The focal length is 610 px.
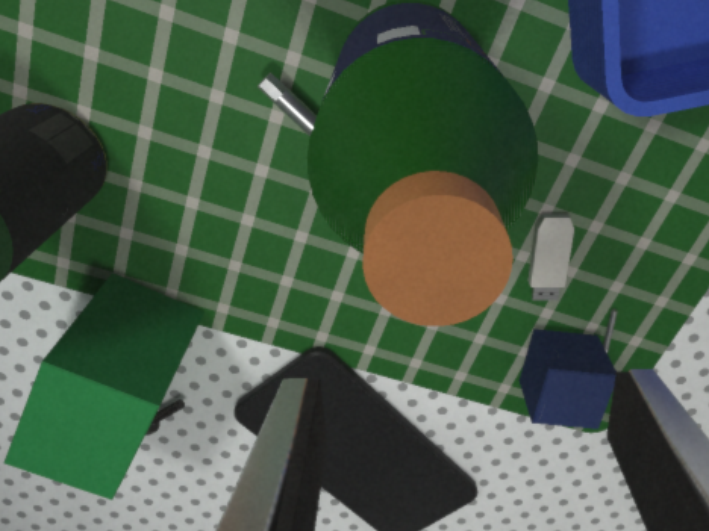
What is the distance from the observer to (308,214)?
0.321 m

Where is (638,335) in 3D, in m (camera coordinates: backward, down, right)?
(-0.349, 0.041, 0.166)

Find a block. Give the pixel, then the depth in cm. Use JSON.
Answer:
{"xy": [567, 378], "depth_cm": 31.9}

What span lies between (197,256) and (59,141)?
0.294ft

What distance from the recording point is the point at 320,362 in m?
0.357

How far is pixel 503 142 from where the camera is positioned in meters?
0.148

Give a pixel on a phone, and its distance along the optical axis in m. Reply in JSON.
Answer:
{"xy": [370, 450], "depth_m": 0.389}

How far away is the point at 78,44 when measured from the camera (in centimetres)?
28.6

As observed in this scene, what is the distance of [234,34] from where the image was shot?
28.0cm

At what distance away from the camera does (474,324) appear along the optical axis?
350mm

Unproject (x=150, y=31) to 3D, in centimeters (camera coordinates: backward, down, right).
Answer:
(-28.1, -10.6, -9.2)

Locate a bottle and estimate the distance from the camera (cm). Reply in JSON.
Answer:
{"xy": [414, 129], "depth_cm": 14.0}

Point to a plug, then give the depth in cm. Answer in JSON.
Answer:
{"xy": [550, 254], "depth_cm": 31.8}

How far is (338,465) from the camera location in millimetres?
397

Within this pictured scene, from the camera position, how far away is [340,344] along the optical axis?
1.184ft
